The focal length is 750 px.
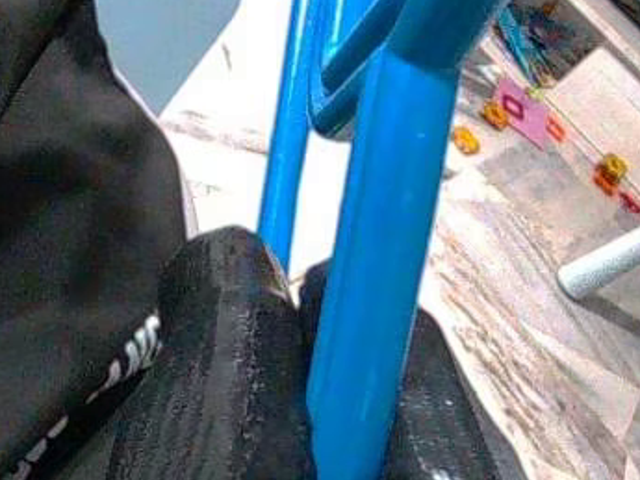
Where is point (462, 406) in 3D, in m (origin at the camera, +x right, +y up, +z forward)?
(0.012, -0.015, 0.068)

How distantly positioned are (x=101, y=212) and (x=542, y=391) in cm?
126.2

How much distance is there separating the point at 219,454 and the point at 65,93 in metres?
0.266

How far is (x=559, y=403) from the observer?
1432 mm

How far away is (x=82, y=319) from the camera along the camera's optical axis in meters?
0.265

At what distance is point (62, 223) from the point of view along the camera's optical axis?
0.920 feet

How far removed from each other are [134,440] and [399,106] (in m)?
0.035

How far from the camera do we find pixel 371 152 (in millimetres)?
63

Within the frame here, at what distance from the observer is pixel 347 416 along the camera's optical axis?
0.205 ft

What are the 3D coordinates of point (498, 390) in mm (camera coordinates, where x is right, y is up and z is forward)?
(302, -260, 1353)

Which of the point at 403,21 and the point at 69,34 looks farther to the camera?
the point at 69,34

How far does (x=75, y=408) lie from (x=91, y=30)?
17.2 cm

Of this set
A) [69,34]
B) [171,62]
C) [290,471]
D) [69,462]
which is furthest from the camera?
[171,62]

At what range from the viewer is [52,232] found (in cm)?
27.6

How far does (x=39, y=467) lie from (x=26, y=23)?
0.161m

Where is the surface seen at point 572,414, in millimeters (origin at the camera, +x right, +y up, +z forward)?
(450, -317, 1434)

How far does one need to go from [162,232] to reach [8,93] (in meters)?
0.079

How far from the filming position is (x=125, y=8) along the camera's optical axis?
0.450 metres

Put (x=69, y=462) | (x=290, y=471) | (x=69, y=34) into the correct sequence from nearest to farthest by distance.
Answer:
(x=290, y=471) < (x=69, y=462) < (x=69, y=34)

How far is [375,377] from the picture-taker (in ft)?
0.207

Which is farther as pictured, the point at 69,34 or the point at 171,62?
the point at 171,62

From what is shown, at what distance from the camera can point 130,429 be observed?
0.065m

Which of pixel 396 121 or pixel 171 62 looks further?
pixel 171 62
